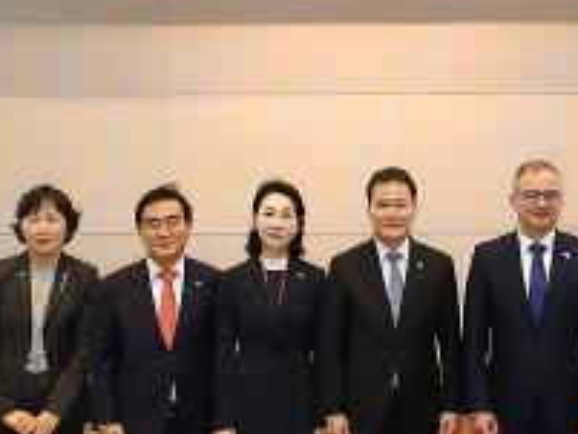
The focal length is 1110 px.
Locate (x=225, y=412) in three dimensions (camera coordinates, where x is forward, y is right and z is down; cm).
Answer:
(364, -20, 64)

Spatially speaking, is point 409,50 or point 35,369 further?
point 409,50

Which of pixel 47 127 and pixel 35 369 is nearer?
pixel 35 369

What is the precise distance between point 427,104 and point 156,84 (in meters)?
1.37

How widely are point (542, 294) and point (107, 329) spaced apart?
1.43 meters

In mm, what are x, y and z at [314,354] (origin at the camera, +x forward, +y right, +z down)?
(3669, 89, 457)

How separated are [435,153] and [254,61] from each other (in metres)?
1.02

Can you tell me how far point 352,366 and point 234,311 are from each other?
427 mm

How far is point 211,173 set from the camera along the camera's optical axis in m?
5.67

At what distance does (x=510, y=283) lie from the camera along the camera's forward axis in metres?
3.53

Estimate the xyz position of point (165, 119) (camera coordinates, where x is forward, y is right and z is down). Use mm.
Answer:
(5704, -611, -490)

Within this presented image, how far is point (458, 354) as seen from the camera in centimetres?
358

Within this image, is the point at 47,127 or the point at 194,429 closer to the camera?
the point at 194,429

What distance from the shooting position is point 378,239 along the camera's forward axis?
3.67 m

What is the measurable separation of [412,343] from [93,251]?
2.61 m

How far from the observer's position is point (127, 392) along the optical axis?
146 inches

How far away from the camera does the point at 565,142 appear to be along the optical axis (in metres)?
5.46

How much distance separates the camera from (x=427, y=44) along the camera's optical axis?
5562 mm

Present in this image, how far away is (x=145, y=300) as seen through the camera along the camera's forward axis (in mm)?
3719

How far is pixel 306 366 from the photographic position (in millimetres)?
3671

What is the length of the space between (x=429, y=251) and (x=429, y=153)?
1956mm
